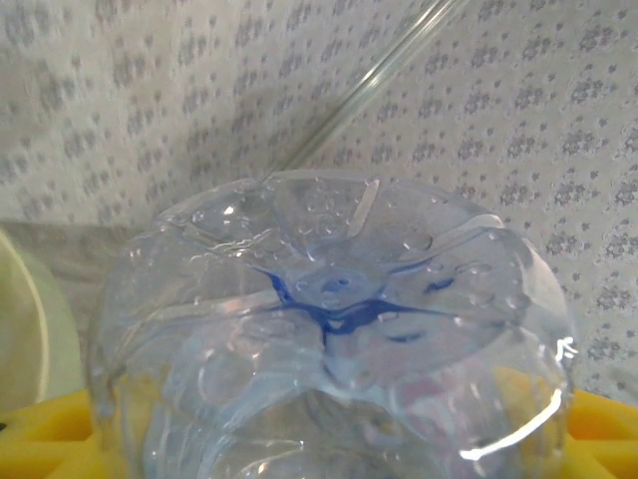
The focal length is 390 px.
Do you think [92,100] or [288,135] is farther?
[288,135]

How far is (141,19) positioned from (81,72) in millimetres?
95

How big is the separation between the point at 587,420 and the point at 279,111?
0.74m

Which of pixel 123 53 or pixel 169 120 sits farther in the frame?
pixel 169 120

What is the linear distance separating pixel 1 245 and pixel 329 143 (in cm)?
71.3

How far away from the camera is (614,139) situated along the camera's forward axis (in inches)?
25.18

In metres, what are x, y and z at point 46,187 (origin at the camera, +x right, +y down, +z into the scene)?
(-0.403, -0.077, 0.562)

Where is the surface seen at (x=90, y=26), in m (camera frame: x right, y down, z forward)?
(-0.258, -0.236, 0.427)

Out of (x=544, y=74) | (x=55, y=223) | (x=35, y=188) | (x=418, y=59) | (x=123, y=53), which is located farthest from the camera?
(x=418, y=59)

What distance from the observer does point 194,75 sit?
0.56 metres

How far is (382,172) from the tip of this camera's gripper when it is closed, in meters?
0.75

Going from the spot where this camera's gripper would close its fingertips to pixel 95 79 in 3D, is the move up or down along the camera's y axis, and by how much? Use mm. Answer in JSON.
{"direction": "up", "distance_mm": 234}

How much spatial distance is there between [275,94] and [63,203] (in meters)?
0.39

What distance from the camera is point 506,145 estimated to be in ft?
2.33

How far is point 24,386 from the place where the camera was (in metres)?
0.18

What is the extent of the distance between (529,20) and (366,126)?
0.35 meters

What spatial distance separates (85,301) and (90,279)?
4.5cm

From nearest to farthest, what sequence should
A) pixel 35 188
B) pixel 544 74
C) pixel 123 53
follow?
pixel 123 53 < pixel 35 188 < pixel 544 74

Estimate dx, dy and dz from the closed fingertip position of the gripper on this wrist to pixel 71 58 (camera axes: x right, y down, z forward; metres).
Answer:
(-0.290, -0.242, 0.349)

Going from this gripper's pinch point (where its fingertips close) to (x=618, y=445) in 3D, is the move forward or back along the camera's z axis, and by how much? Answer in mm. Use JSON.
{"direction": "back", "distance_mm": 33}

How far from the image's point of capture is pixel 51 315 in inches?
8.03

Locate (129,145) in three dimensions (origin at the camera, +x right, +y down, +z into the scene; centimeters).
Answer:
(-29.7, -14.5, 59.2)

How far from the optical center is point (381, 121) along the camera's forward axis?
811mm

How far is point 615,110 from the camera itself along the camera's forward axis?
63.9cm

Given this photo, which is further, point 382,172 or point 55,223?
point 382,172

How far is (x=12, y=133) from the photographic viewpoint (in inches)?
18.51

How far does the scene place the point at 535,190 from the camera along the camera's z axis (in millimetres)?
689
